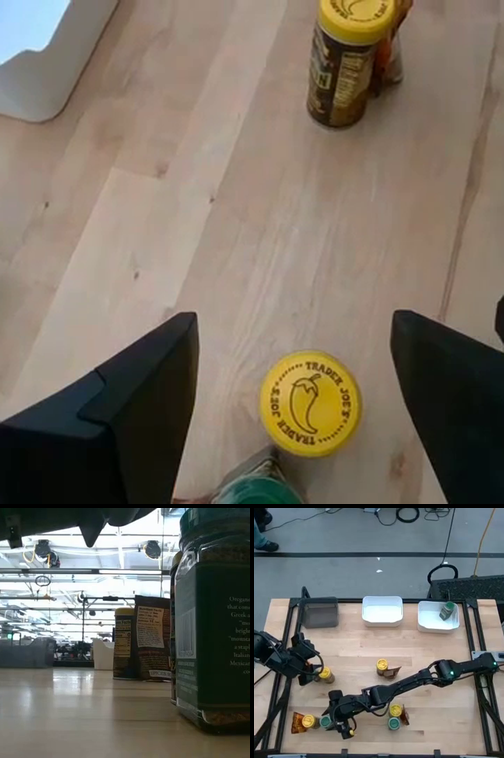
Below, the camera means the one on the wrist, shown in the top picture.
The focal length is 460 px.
Along the gripper's forward direction, how far do the fingertips have left to the yellow-lidded jar seen at <310, 403>? 8.0 centimeters
Relative to the gripper, is the yellow-lidded jar seen at <310, 403> on the left? no
For alignment with the yellow-lidded jar seen at <310, 403>, how much vertical motion in the tool frame does the gripper need? 8.2 centimeters down
